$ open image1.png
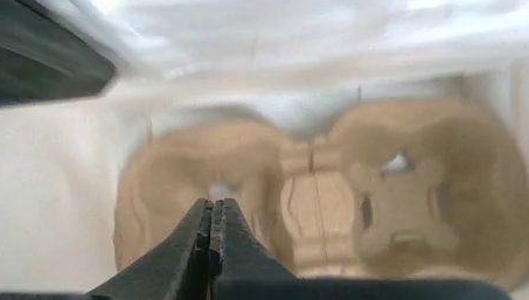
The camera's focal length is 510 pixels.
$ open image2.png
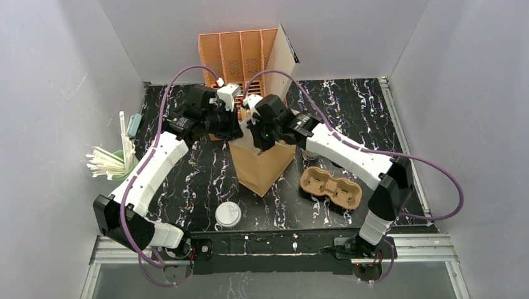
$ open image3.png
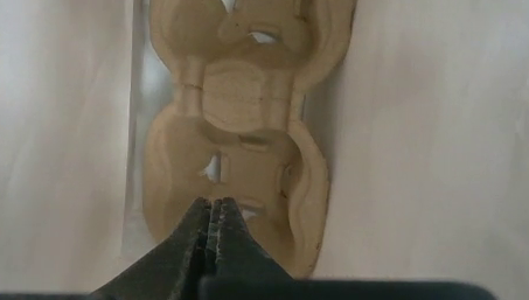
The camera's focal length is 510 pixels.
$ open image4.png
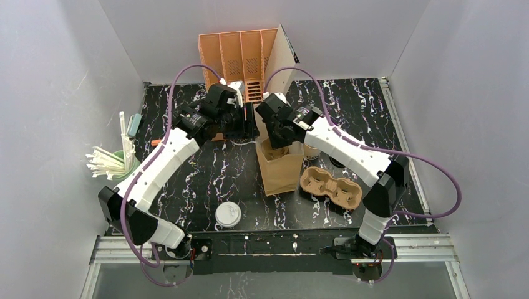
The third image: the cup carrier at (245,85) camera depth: 25.7 centimeters
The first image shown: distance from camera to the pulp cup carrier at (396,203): 28.9 centimeters
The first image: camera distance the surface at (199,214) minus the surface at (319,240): -13.7 centimeters
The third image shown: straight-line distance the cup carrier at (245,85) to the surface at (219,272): 17.6 centimeters
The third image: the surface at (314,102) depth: 26.1 centimeters
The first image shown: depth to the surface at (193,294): 8.6 centimeters
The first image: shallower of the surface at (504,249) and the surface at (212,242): the surface at (212,242)
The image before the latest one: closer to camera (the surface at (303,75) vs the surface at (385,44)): the surface at (385,44)
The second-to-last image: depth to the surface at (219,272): 8.9 centimeters
